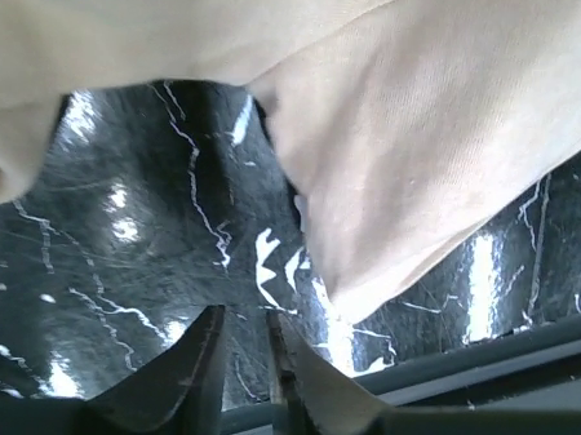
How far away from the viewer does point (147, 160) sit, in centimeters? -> 15 cm
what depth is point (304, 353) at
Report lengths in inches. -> 4 in
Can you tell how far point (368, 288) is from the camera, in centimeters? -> 15 cm
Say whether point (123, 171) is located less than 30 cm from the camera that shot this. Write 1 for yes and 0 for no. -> 1
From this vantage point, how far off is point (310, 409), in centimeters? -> 7 cm
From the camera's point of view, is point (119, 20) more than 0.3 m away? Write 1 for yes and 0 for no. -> 0
